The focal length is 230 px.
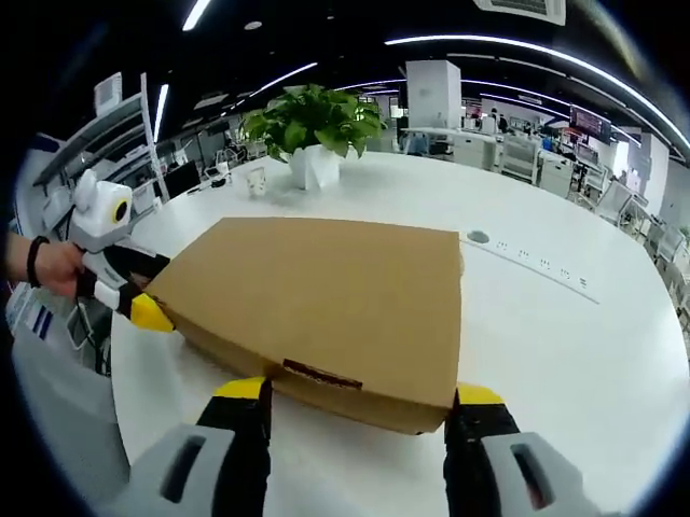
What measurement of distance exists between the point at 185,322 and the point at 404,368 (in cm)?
15.9

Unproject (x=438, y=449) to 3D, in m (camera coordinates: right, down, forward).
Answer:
(0.062, 0.132, 0.129)

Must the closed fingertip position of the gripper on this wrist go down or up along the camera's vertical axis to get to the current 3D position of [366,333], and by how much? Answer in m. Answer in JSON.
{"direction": "up", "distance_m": 0.028}

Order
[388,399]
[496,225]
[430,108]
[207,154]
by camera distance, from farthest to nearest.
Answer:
[207,154] > [430,108] > [496,225] > [388,399]

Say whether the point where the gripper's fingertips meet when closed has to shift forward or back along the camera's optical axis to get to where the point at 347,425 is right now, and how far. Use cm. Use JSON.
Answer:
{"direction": "forward", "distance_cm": 2.6}

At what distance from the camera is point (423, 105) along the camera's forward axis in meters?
3.917

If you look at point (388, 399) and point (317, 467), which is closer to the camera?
point (388, 399)

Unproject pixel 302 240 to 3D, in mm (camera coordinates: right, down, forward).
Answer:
(-45, -30, 183)

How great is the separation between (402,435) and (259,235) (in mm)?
216

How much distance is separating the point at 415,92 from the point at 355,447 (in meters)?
5.863

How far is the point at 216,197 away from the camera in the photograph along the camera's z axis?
28.57 inches

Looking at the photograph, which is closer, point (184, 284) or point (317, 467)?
point (317, 467)

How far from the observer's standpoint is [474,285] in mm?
261

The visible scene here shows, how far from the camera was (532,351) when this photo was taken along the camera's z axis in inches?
7.00

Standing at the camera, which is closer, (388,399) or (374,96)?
(388,399)

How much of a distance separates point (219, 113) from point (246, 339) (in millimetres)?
7190

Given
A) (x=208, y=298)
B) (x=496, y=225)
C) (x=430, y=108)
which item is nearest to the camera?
(x=208, y=298)

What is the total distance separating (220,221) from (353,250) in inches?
7.78

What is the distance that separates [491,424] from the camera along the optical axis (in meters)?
0.061

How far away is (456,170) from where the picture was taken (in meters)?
0.703

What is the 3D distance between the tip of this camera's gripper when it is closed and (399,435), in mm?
73

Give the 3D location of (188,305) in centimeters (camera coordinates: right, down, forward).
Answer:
(-13.0, 2.2, 13.9)

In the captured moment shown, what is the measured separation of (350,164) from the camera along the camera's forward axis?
82.1 centimetres

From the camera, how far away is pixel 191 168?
5.953 feet

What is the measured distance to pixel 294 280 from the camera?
0.145m

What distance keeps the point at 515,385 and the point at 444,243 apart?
150 millimetres

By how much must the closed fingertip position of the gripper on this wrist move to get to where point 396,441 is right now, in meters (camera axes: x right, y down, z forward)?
(0.019, 0.071, 0.013)
